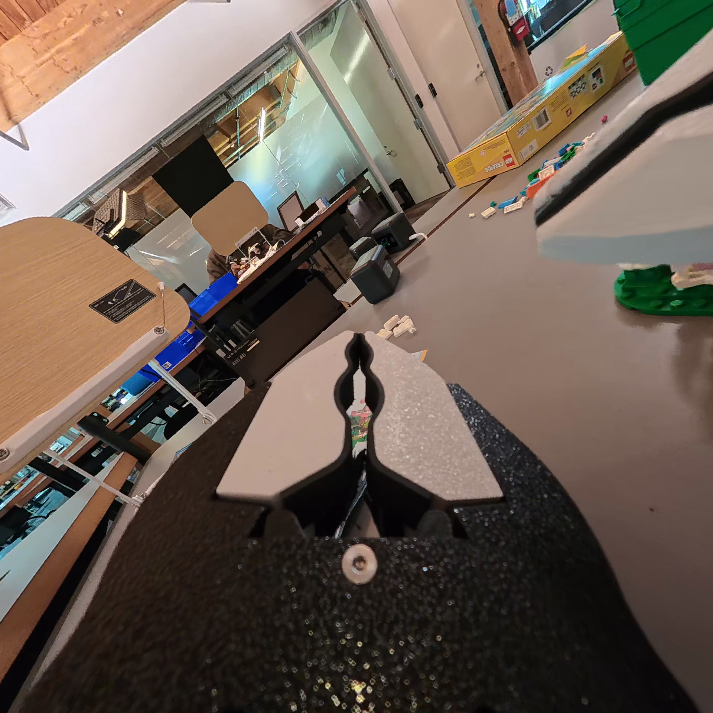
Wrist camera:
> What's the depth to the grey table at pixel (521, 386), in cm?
It's about 18.2 centimeters away.
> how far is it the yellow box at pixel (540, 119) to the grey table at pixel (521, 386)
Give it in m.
Just about 0.558 meters.
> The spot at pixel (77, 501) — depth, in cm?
About 53.0 centimeters.
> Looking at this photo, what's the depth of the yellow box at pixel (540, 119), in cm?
Looks like 49.8 centimeters.
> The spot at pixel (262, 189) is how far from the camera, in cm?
Roughly 356.4 centimeters from the viewpoint.
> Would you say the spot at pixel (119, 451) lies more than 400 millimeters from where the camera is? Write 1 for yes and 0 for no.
1
